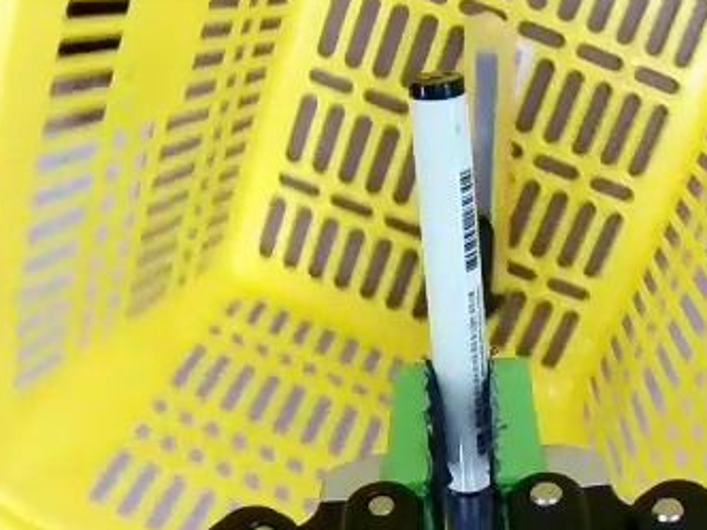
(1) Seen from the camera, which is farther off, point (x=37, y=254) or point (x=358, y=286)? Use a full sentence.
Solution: For point (x=37, y=254) versus point (x=358, y=286), the deeper object is point (x=358, y=286).
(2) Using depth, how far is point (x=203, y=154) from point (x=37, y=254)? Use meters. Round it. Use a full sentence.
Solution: A straight line from point (x=203, y=154) to point (x=37, y=254) would be 0.10 m long.
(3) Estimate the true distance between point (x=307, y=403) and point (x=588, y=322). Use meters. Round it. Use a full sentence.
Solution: The distance from point (x=307, y=403) to point (x=588, y=322) is 0.14 m.
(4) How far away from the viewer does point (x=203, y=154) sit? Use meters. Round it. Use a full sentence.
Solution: The distance from the camera to point (x=203, y=154) is 0.32 m.
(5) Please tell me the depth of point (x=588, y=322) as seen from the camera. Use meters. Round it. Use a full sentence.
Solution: From where the picture was taken, point (x=588, y=322) is about 0.36 m away.
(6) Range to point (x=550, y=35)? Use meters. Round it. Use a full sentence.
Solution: Relative to the camera, point (x=550, y=35) sits at a depth of 0.32 m.
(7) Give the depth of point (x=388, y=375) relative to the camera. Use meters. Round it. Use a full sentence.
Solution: The distance between the lens and point (x=388, y=375) is 0.36 m.
